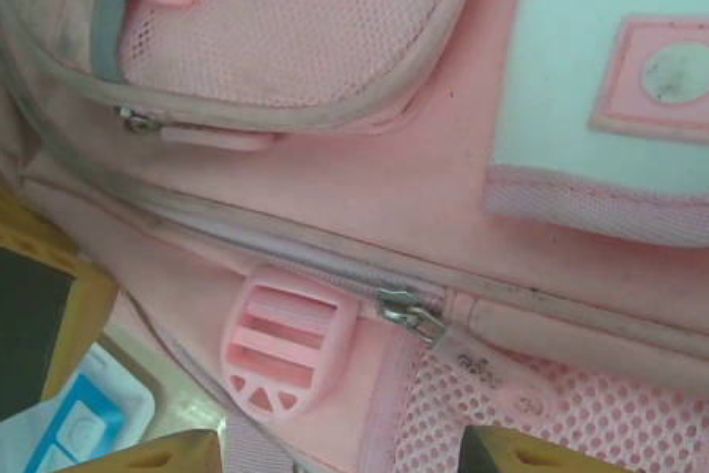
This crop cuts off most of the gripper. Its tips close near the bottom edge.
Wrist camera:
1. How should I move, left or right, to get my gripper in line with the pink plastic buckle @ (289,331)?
Left
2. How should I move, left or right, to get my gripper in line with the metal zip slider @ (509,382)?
Right
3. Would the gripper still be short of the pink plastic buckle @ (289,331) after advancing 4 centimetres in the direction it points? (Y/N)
Y
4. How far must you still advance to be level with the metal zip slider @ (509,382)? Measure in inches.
Roughly 1.5 inches
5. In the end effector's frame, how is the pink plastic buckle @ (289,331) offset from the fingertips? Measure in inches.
0.6 inches to the left / 0.8 inches down / 2.4 inches forward
